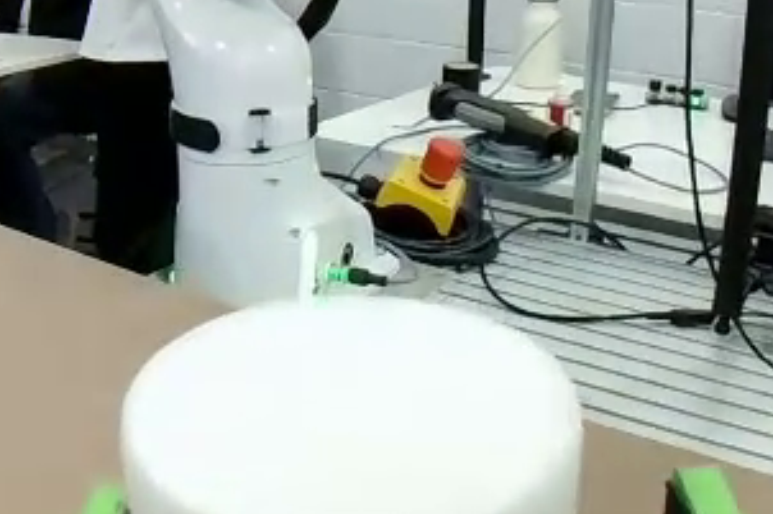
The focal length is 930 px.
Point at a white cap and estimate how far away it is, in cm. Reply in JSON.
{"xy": [354, 466], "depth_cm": 8.8}
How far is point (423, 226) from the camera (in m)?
0.930
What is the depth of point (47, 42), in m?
1.908
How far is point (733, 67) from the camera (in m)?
2.403
